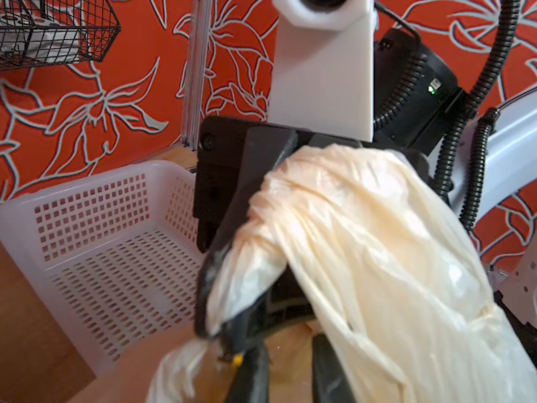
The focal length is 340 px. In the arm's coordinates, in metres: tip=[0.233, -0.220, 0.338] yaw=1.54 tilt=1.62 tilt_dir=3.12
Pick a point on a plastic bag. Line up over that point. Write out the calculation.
Plastic bag: pixel (372, 241)
Spot straight below the gripper: below the image
Gap right in the image ~ 0.015 m
Gap up in the image ~ 0.004 m
Image right, in the arm's axes = (cos(yaw), sin(yaw)) = (cos(1.54), sin(1.54)) = (0.031, 1.000)
Image up, in the arm's axes = (-sin(yaw), cos(yaw)) = (-1.000, 0.031)
Move = gap right * image right + gap up * image up = 0.015 * (0.031, 1.000) + 0.004 * (-1.000, 0.031) = (-0.004, 0.015) m
New position = tip + move = (0.233, -0.220) + (-0.004, 0.015) = (0.229, -0.205) m
Distance to move = sqrt((-0.004)**2 + 0.015**2) = 0.016 m
Lined up before moving (within 0.02 m)? 0.016 < 0.02, so yes
